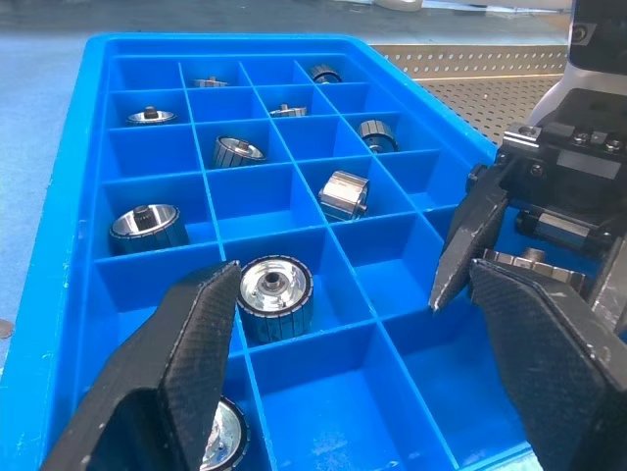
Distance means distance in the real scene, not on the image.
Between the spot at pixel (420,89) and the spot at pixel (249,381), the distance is 24.7 cm.
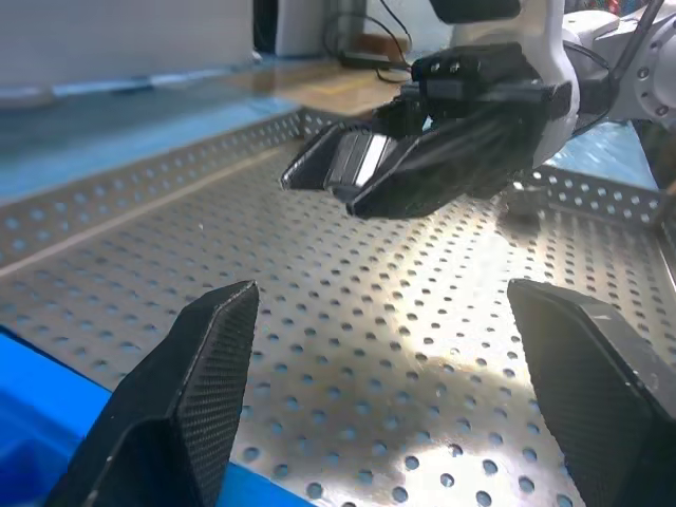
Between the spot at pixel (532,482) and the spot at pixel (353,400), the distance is 8.1 cm.
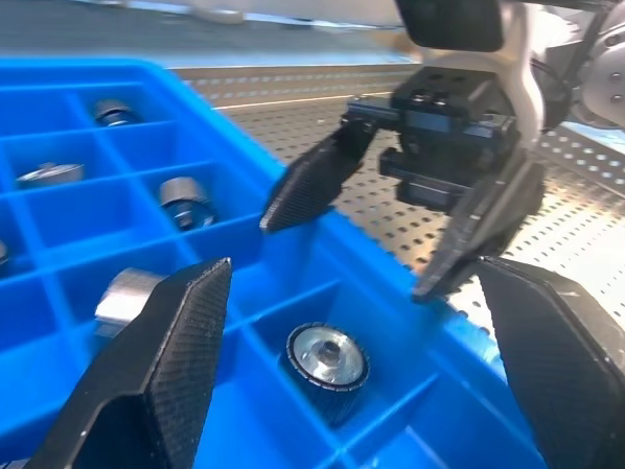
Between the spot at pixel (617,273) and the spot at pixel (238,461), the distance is 33.6 cm.
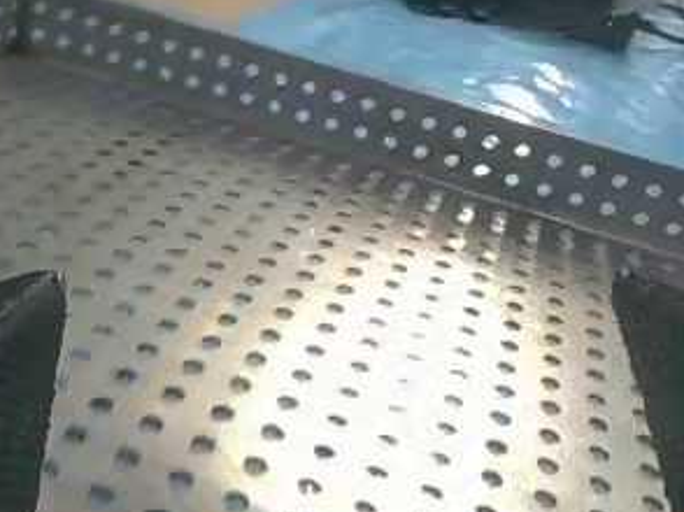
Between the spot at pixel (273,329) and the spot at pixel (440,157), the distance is 16.8 cm.
